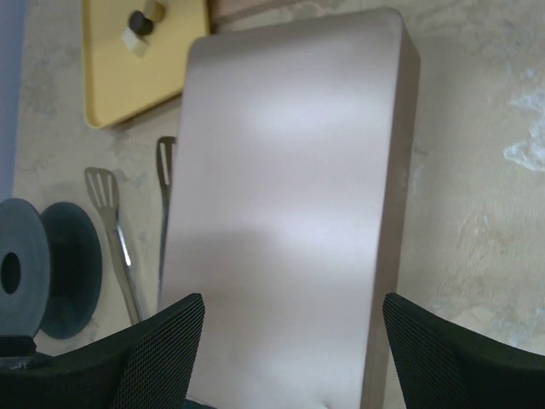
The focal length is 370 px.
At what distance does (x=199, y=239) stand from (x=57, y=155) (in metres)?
0.394

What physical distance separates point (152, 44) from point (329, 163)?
0.319 meters

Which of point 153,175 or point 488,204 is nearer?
point 488,204

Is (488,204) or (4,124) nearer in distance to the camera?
(488,204)

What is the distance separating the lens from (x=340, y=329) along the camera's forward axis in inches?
9.79

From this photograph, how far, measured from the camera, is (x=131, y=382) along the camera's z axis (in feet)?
0.272

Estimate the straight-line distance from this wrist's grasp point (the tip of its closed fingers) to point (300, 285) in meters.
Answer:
0.124

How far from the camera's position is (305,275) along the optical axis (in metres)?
0.266

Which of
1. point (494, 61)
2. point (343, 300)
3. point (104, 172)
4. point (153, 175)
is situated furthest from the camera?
point (104, 172)

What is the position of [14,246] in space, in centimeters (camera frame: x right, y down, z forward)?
(-33.7, 5.6, 50.5)

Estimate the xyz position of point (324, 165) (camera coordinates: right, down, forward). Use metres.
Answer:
(0.038, -0.028, 0.266)

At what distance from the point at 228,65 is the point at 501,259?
268 mm

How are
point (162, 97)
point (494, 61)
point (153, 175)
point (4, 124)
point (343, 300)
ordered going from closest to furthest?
point (343, 300) < point (494, 61) < point (162, 97) < point (153, 175) < point (4, 124)

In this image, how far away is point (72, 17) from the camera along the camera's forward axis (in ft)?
1.964

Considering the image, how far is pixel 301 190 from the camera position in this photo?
0.274m

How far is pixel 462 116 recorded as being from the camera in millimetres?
281

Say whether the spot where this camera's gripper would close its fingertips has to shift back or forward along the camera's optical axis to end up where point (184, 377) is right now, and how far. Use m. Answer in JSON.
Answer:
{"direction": "back", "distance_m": 0.025}

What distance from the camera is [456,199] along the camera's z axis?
0.278 meters

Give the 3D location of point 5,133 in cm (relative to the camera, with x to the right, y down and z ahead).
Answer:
(-46.6, -12.4, 67.8)

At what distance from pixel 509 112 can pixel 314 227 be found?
16.9 centimetres

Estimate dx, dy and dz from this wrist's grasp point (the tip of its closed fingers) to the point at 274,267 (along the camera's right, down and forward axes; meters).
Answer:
(-0.006, 0.010, 0.135)

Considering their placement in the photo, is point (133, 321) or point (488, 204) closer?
point (488, 204)

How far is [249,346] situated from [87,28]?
0.495 m

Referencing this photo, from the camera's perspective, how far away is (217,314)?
30.6 cm

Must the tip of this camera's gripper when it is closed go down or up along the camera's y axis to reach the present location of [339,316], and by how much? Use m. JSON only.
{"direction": "down", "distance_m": 0.039}

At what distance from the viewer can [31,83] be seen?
653 mm

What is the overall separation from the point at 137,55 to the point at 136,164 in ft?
0.437
